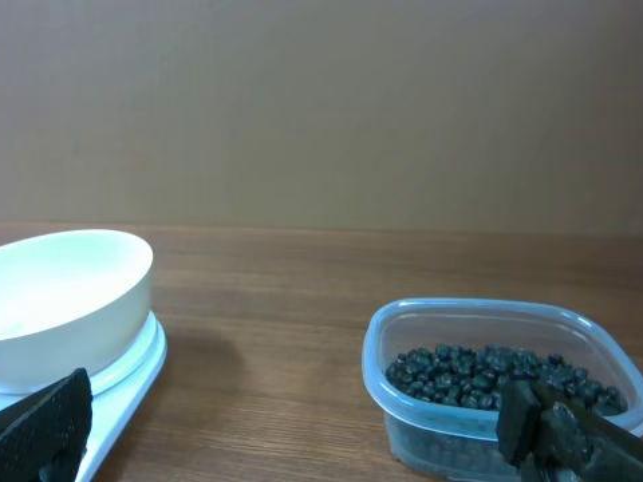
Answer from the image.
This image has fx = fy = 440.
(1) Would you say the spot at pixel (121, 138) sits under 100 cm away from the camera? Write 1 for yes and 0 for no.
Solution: 1
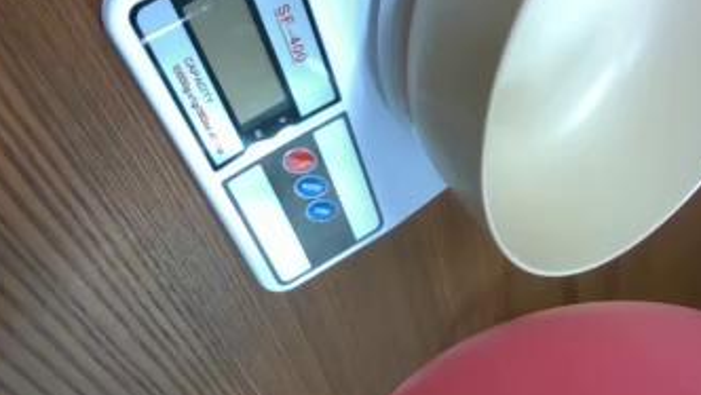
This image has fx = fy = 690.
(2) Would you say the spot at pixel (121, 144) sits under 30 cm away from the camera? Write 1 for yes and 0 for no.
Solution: 1
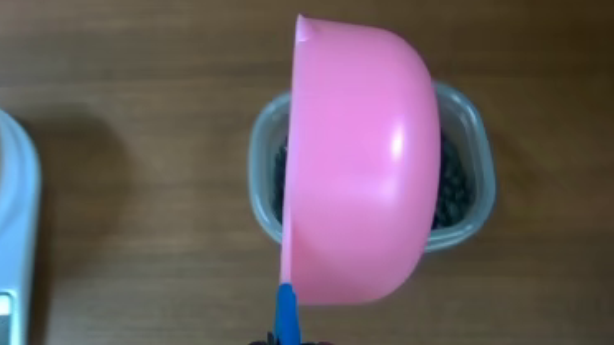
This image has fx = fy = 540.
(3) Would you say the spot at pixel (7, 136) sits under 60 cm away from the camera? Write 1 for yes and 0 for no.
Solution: 1
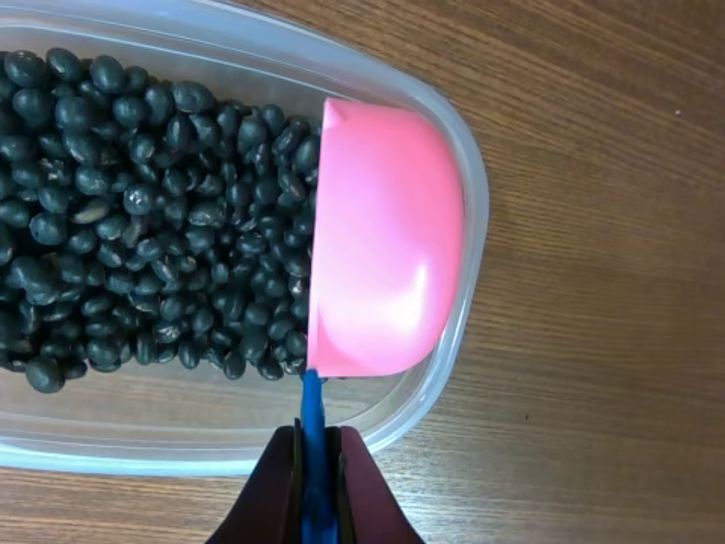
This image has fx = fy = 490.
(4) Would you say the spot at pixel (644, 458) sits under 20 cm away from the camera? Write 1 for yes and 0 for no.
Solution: 0
